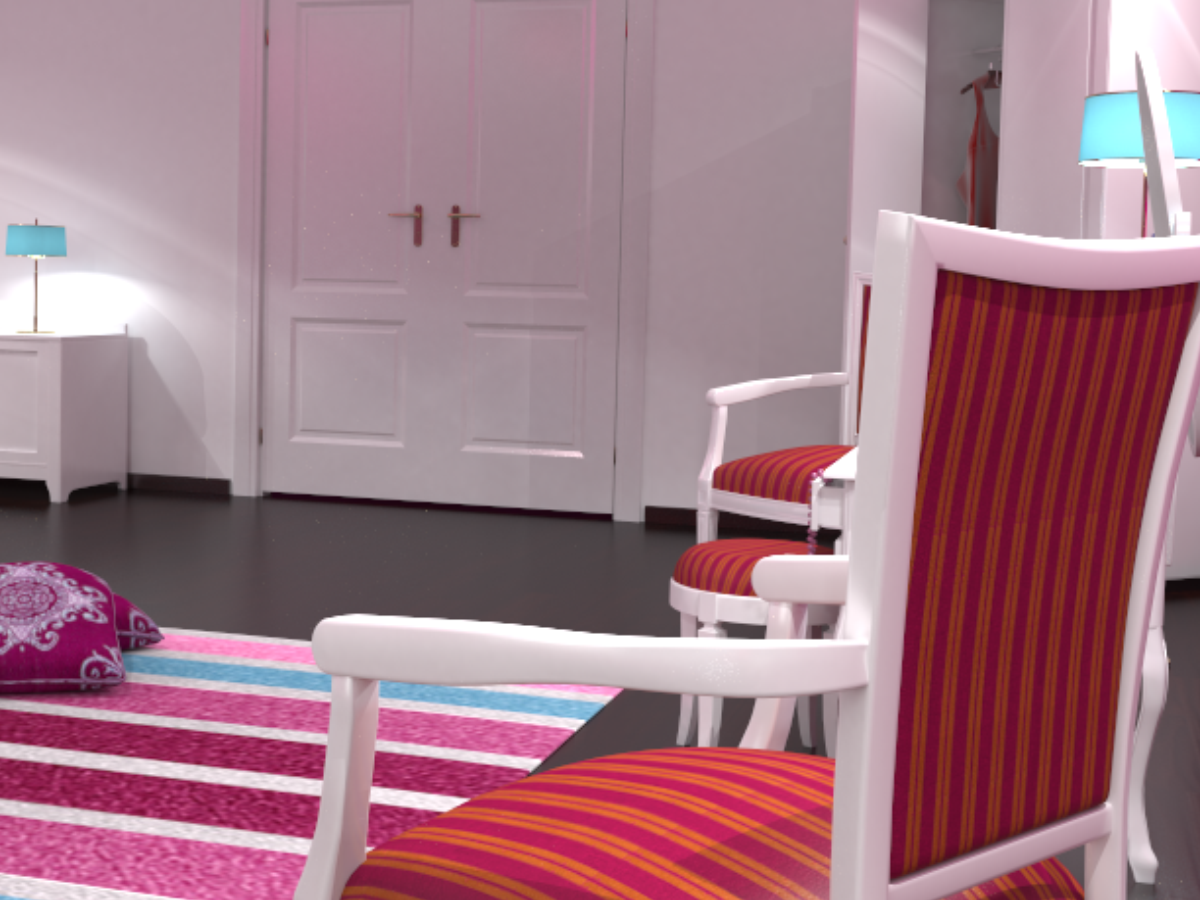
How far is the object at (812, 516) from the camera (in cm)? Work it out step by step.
Endpoints: (817, 471), (811, 554)
Real size: about 13.3 cm
Size in pixels = sqrt((817 - 811)^2 + (554 - 471)^2) = 83 px
Focal length: about 1740 px
Depth = focal length * real size / size in pixels = 1740 * 13.3 / 83 = 278.8 cm
